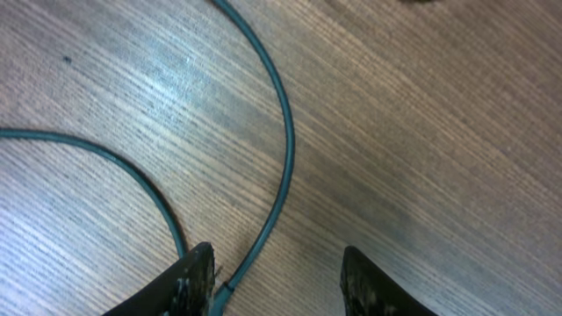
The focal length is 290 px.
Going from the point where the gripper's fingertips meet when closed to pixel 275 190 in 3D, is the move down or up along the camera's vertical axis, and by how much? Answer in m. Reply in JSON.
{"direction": "up", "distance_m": 0.019}

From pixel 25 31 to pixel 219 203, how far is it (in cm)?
11.3

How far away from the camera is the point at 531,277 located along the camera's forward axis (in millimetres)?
151

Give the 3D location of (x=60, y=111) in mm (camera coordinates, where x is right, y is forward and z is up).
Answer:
(-99, 125, 21)

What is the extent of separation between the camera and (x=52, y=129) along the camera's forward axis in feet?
0.411

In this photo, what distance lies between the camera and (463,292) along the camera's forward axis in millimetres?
147

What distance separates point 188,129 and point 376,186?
9.4 centimetres

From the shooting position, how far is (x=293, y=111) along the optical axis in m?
0.136

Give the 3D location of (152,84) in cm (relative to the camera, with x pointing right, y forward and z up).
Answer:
(-5.9, 12.9, 3.4)

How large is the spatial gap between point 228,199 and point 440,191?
0.349 feet

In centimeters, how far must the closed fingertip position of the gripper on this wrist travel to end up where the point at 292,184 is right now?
4.7

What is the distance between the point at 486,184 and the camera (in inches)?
5.79

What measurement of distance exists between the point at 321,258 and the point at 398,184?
0.053m

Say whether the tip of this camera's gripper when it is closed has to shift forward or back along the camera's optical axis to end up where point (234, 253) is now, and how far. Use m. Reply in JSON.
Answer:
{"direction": "forward", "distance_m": 0.039}

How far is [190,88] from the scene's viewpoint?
0.429 feet

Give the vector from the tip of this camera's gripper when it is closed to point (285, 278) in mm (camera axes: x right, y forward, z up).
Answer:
(3, 42, -24)

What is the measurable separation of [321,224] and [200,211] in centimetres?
5.8

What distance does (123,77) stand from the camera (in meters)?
0.128

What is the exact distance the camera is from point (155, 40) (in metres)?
0.129

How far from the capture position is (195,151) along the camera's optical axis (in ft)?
0.432

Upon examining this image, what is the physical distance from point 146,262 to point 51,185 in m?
0.054

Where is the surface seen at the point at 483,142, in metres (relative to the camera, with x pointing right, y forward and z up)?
(0.105, 0.146, 0.008)
